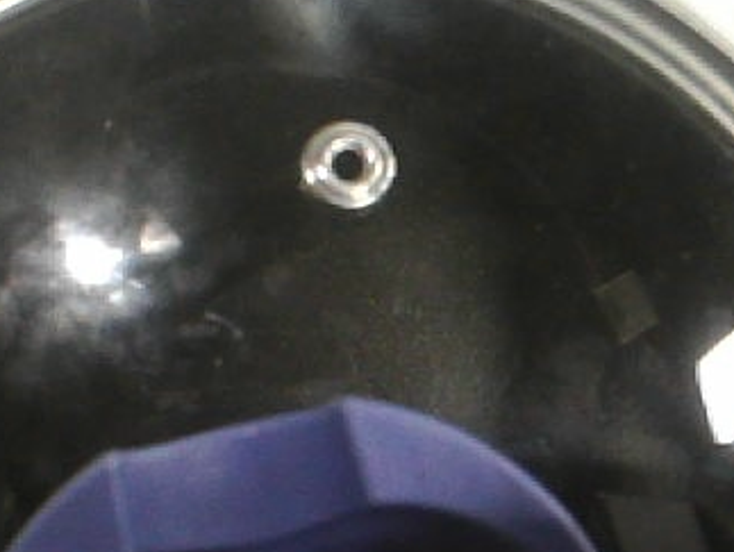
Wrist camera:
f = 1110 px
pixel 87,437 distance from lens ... 194 millimetres
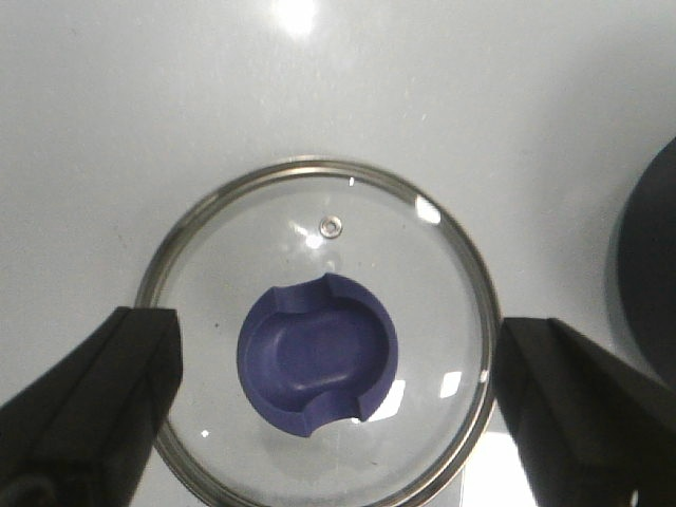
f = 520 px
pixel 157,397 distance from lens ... 91 millimetres
